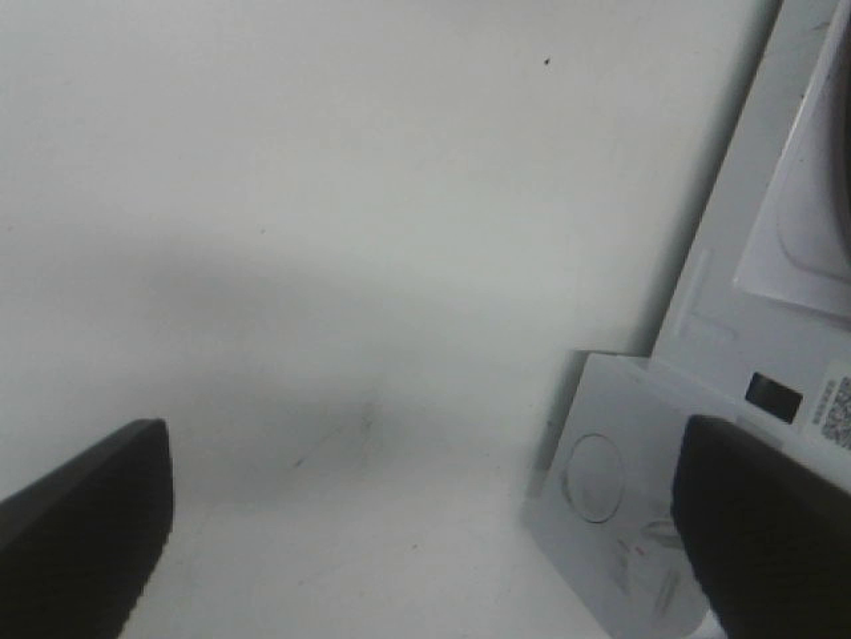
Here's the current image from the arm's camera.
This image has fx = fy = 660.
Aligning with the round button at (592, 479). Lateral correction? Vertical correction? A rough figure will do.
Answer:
7 cm to the right and 10 cm down
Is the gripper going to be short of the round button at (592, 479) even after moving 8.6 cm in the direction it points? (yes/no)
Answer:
yes
